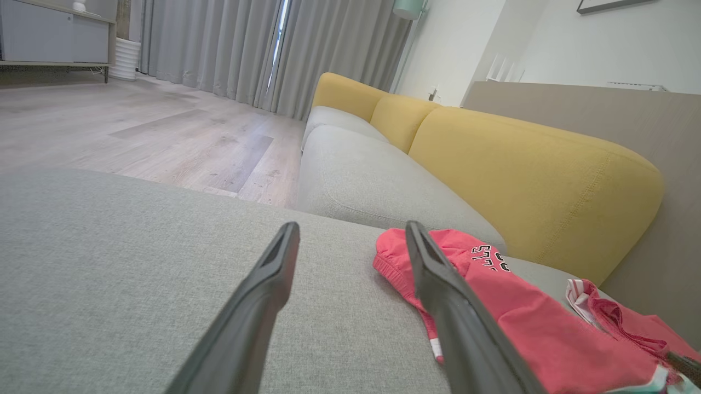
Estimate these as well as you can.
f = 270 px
[request] Does the camera see the yellow backrest at pixel (521,181) at a greater distance than the surface at (583,33)? Reply YES or NO.
[reply] NO
[request] What margin of depth does the surface at (200,27) have over the surface at (474,318) (m)? No need to be exact. Digits only.
[reply] 2.9
[request] Which is nearer to us in this shot, the surface at (586,48) or the surface at (464,184)?
[reply] surface at (464,184)
[request] What's the camera's distance to the surface at (320,72) (m)? No need to be exact. Digits only.
[reply] 3.3
